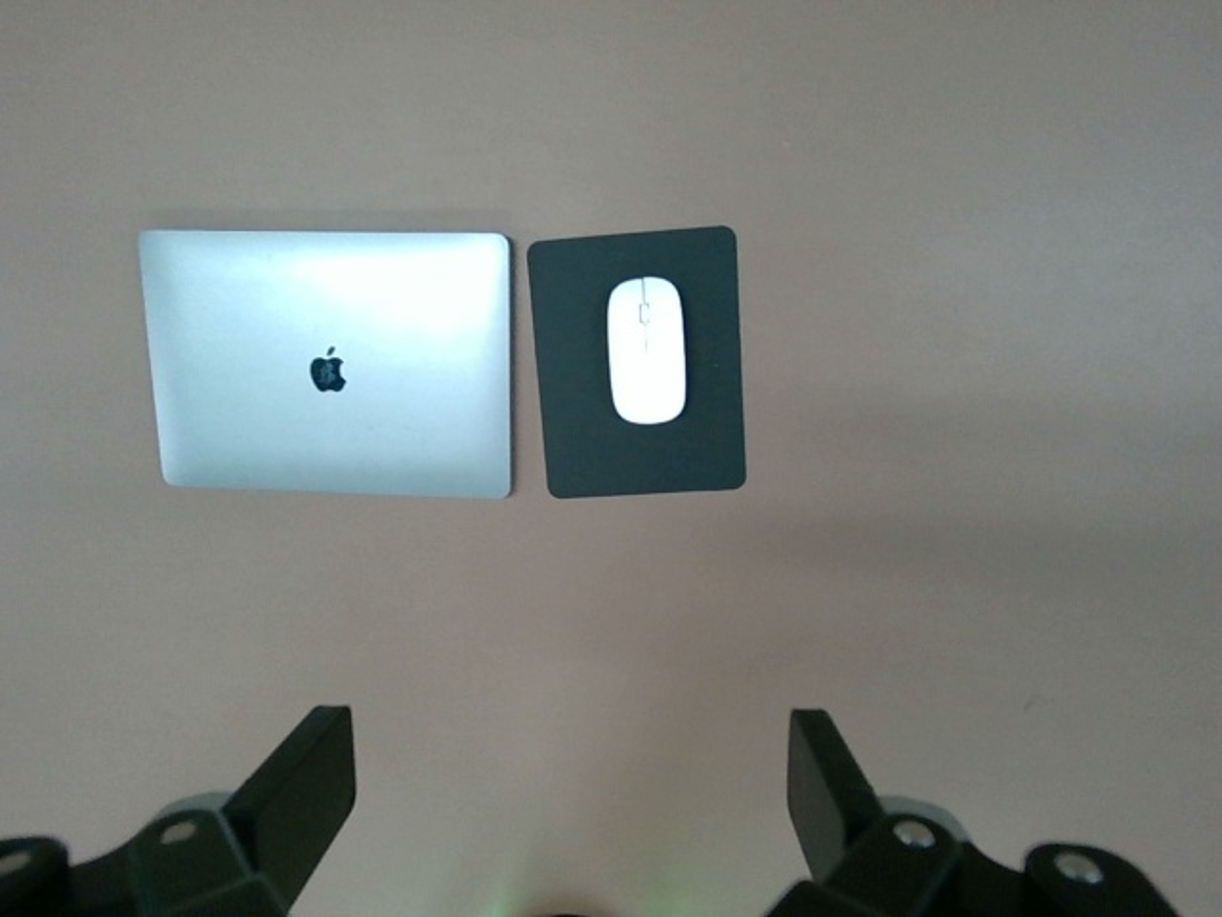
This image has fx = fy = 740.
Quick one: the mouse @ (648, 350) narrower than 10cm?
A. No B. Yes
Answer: B
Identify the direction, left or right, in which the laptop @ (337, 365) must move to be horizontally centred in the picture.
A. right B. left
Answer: A
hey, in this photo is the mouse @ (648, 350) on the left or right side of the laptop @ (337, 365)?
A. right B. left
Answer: A
